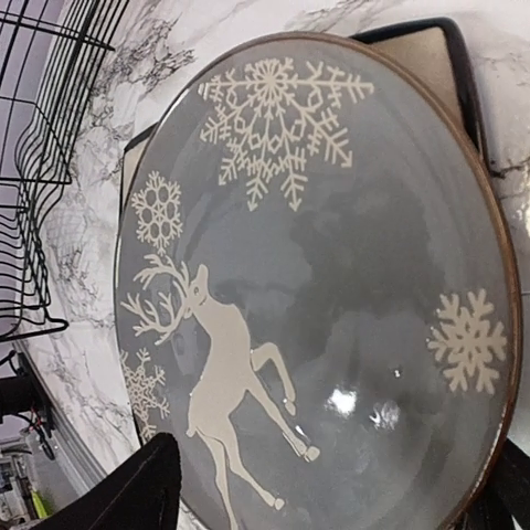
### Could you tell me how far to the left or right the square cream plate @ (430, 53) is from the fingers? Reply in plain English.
The TCP must translate sideways to align with the square cream plate @ (430, 53), by 3.6 centimeters right.

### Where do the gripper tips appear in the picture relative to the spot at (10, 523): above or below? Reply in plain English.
The gripper tips appear above the spot at (10, 523) in the picture.

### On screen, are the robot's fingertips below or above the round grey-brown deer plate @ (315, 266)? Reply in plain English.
The robot's fingertips appear below the round grey-brown deer plate @ (315, 266) in the frame.

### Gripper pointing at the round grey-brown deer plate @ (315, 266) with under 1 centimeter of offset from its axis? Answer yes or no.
no

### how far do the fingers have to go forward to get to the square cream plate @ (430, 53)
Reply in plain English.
Ignoring sideways offset, the square cream plate @ (430, 53) is ahead of the fingertips along the gripper's axis by 6.3 centimeters.

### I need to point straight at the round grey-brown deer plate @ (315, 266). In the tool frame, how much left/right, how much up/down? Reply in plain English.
The alignment correction needed for the round grey-brown deer plate @ (315, 266) in the end effector's frame is 0.1 centimeters left and 2.9 centimeters up.

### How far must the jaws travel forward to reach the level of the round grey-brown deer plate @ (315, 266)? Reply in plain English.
The approach-axis offset between the TCP and the round grey-brown deer plate @ (315, 266) is 5.5 centimeters.

